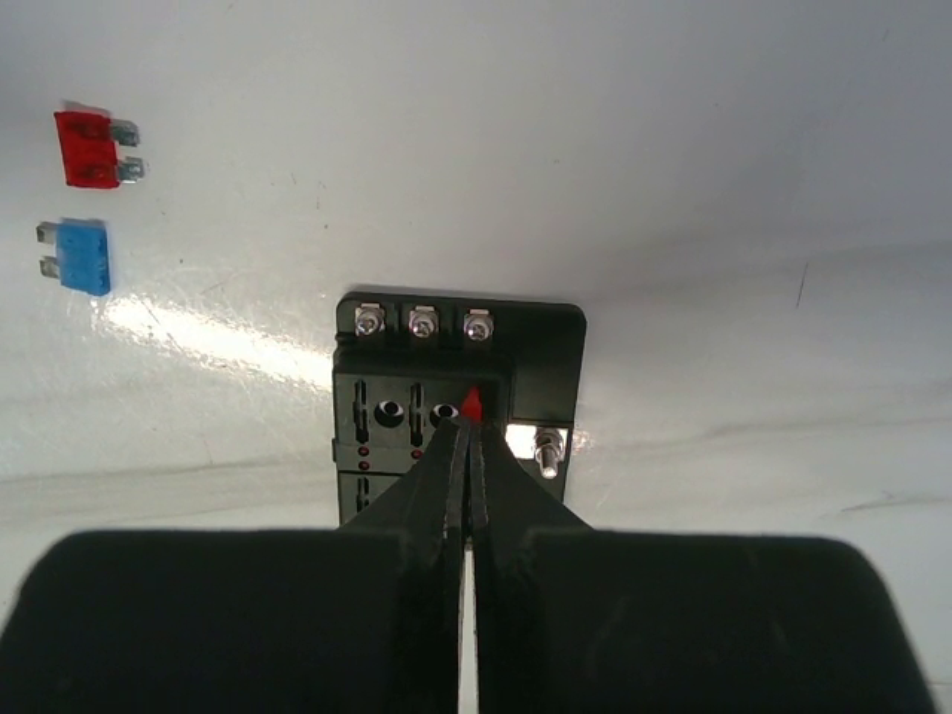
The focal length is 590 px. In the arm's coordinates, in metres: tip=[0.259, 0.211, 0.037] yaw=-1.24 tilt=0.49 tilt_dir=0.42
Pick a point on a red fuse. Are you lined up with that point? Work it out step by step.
Red fuse: pixel (91, 134)
Going straight down, the gripper lands at: (461, 408)
Offset right in the image ~ -0.096 m
Offset up in the image ~ 0.070 m
Image right, in the arm's axes = (cos(yaw), sin(yaw)) = (cos(-1.24), sin(-1.24)) = (0.325, -0.946)
Image up, in the arm's axes = (-sin(yaw), cos(yaw)) = (0.946, 0.325)
Move = offset right * image right + offset up * image up = -0.096 * (0.325, -0.946) + 0.070 * (0.946, 0.325) = (0.035, 0.114) m
Target = tip + move = (0.259, 0.211) + (0.035, 0.114) = (0.294, 0.325) m
Distance to move = sqrt(0.035**2 + 0.114**2) = 0.119 m
Lined up (within 0.02 m)? 0.119 >= 0.02, so no
